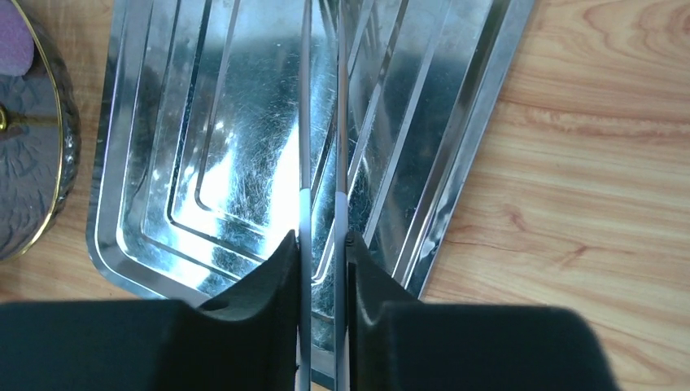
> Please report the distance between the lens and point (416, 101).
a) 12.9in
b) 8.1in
b
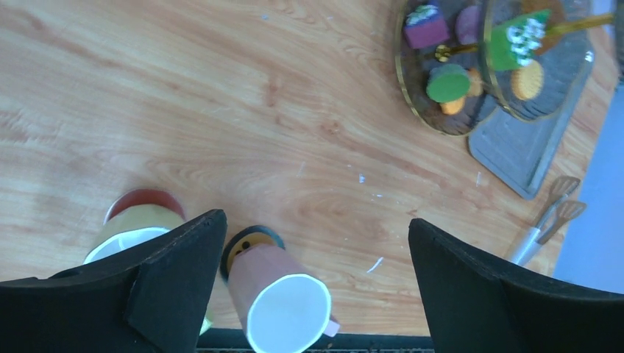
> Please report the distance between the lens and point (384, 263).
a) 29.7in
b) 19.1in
b
